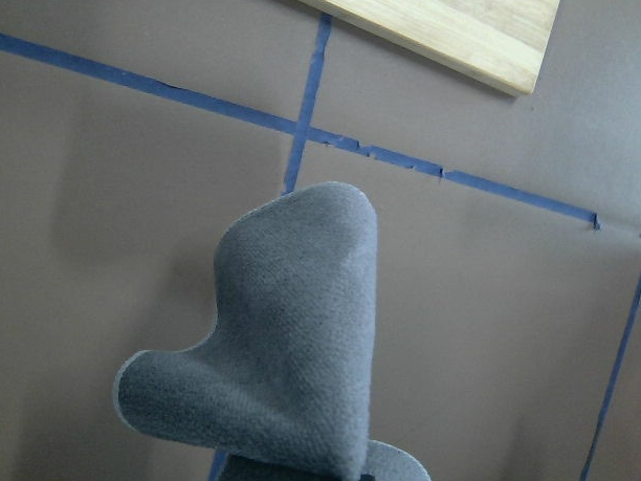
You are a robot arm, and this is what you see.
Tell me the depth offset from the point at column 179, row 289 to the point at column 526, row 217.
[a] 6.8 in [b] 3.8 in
[b]
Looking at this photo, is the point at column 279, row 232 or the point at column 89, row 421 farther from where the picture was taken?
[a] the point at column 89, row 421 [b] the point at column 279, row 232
[a]
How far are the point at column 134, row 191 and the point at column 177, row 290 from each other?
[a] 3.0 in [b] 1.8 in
[a]
